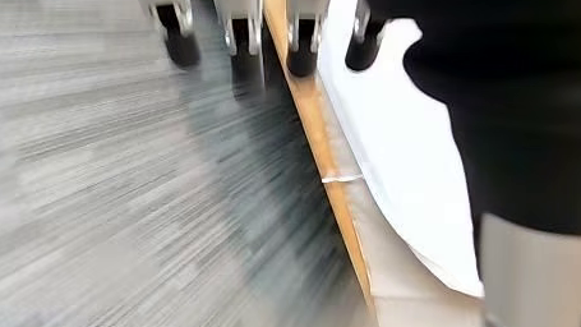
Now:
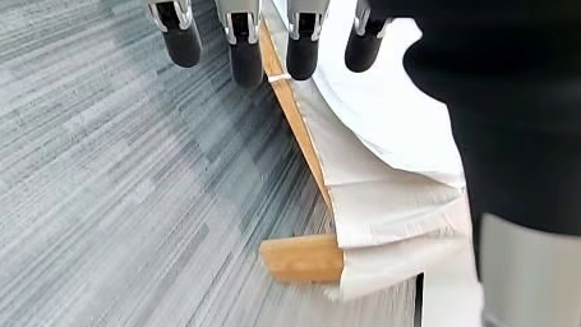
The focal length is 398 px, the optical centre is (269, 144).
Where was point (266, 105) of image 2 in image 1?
[313, 200]
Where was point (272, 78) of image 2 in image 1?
[326, 179]
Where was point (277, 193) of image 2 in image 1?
[316, 294]
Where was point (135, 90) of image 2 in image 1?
[195, 176]
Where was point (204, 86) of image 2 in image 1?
[257, 177]
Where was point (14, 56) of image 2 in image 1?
[96, 137]
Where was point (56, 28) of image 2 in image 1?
[136, 114]
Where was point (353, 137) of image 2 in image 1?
[405, 248]
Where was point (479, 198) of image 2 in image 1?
on the gripper
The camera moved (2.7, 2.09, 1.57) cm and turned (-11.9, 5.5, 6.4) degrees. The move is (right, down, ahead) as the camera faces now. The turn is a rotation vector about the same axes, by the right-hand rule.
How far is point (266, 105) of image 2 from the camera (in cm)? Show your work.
Same point in image 1: (313, 200)
Lens distortion: small
With the camera's turn undone = (313, 200) rotated by (11.9, -5.5, -6.4) degrees = (276, 114)
Disparity in x = 276 - 266 = 10 px
Pixels from centre = 276 - 269 = 7 px
Depth = (focal length * move right - pixels from centre * move ahead) / disparity = (398 * 2.7 - 7 * 1.57) / 10 = (1074.6 - 10.99) / 10 = 1063.61 / 10 = 106.4 cm
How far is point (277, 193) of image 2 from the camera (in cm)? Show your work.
Same point in image 1: (316, 294)
Lens distortion: small
With the camera's turn undone = (316, 294) rotated by (11.9, -5.5, -6.4) degrees = (287, 201)
Disparity in x = 287 - 277 = 10 px
Pixels from centre = 287 - 269 = 18 px
Depth = (focal length * move right - pixels from centre * move ahead) / disparity = (398 * 2.7 - 18 * 1.57) / 10 = (1074.6 - 28.26) / 10 = 1046.34 / 10 = 104.6 cm
